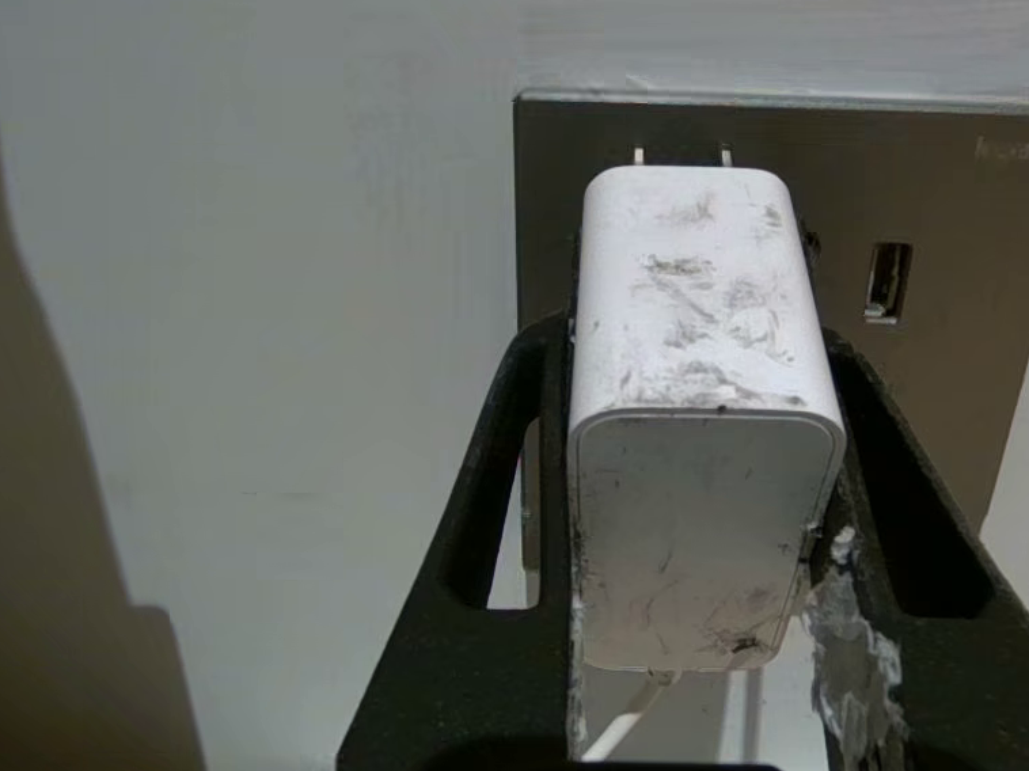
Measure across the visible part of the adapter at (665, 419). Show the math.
True size: about 2.8 cm
Edge pixels: (569, 419), (842, 419)
Size in pixels = 842 - 569 = 273 px
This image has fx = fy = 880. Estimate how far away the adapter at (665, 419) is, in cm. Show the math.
Depth = focal length * true size / size in pixels = 880 * 2.8 / 273 = 9.0 cm
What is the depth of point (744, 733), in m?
0.21
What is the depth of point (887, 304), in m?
0.15
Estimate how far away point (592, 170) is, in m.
0.14
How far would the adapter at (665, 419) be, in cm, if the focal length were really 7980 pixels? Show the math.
Depth = focal length * true size / size in pixels = 7980 * 2.8 / 273 = 81.8 cm
